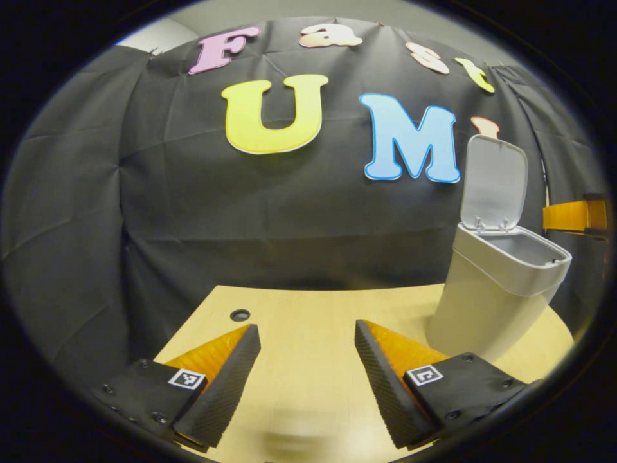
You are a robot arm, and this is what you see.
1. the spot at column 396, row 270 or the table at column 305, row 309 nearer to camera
the table at column 305, row 309
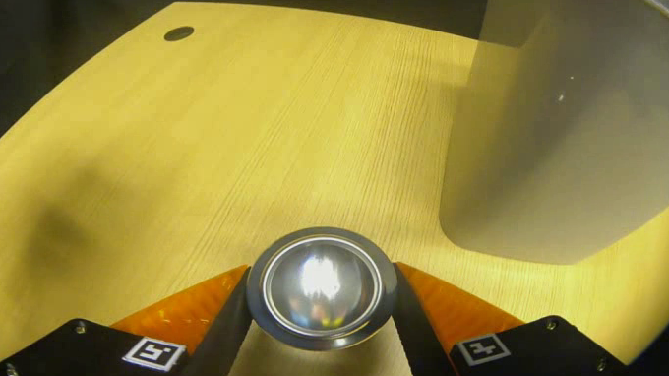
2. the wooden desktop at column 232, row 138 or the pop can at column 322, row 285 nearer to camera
the pop can
